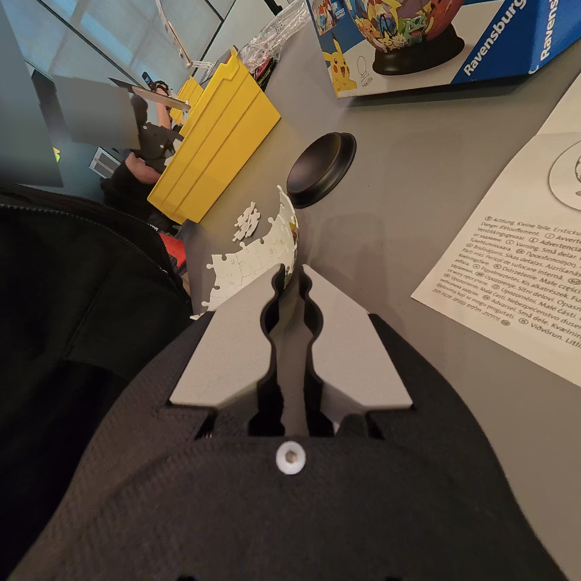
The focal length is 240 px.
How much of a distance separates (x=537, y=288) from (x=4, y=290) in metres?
0.329

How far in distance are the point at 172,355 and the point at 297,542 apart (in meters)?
0.057

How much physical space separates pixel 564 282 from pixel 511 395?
0.051 meters

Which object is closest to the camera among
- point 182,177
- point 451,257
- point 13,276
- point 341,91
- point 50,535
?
point 50,535

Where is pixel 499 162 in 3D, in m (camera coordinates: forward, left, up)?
(0.135, -0.115, 0.070)

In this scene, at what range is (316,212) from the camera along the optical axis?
23.9cm

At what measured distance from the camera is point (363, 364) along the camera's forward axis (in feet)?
0.244

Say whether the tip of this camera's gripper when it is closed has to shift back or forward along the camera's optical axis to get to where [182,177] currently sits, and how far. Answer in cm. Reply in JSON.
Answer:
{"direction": "forward", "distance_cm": 29.0}

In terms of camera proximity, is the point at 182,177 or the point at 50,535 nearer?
the point at 50,535

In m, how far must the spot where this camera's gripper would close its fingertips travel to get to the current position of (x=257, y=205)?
0.223

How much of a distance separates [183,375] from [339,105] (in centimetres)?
34.4

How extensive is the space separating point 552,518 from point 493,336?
6.1 cm

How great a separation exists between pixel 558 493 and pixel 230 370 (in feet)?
0.374

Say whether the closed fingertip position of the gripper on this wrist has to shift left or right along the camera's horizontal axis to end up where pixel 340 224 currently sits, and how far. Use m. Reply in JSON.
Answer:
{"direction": "right", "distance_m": 0.042}

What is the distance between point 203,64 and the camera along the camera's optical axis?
1894 mm

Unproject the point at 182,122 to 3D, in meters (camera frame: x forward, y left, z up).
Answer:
(1.099, 0.489, 0.757)

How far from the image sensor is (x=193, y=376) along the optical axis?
70 mm

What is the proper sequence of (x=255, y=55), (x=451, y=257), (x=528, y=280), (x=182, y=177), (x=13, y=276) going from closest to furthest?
(x=528, y=280) → (x=451, y=257) → (x=13, y=276) → (x=182, y=177) → (x=255, y=55)

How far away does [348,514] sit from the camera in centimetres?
4.2

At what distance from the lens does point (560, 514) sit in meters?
0.078

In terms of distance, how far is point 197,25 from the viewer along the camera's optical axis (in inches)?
144.62

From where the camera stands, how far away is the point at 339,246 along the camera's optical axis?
0.646 feet

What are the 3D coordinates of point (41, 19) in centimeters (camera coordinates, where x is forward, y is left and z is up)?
(310.0, 316.5, 344.6)

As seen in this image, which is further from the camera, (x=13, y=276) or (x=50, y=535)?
(x=13, y=276)

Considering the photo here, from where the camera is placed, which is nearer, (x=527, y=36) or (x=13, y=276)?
(x=527, y=36)

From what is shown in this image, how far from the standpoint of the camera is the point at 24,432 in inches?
6.63

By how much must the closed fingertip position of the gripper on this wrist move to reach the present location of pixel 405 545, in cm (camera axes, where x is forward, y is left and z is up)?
(-11.3, -1.8, -5.6)
